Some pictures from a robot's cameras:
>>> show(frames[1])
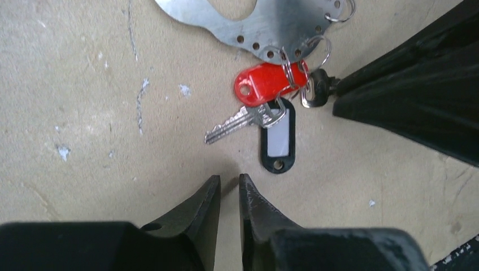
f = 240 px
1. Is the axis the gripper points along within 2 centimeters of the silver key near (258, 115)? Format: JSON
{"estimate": false}
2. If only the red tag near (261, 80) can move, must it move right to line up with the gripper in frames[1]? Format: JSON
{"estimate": false}
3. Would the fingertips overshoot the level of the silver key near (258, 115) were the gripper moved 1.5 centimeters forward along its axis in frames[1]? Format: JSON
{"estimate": false}
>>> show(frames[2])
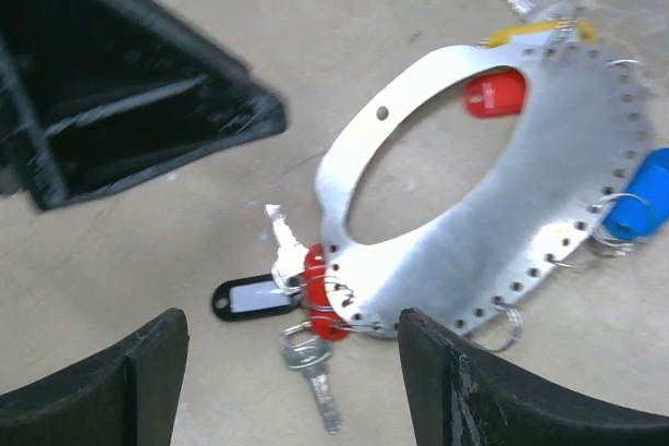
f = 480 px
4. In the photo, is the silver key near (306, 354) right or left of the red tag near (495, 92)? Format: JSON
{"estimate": "left"}
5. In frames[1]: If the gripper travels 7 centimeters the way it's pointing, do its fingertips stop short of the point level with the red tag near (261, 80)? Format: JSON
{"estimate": false}
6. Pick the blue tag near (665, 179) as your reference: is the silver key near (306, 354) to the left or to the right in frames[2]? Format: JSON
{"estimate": "left"}
